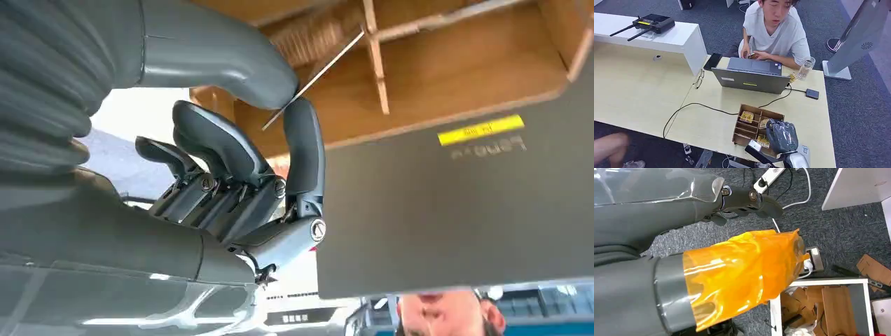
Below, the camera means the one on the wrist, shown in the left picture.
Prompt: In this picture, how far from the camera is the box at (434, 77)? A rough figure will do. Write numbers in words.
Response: one hundred eighty-four millimetres

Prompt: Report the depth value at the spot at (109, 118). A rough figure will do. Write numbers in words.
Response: three hundred eighty-eight millimetres

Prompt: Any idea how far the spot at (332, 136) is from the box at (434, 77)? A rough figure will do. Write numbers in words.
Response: seventy-two millimetres

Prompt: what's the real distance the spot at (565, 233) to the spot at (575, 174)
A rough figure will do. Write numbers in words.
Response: fifty-two millimetres

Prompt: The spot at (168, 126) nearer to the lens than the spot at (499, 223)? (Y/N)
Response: N

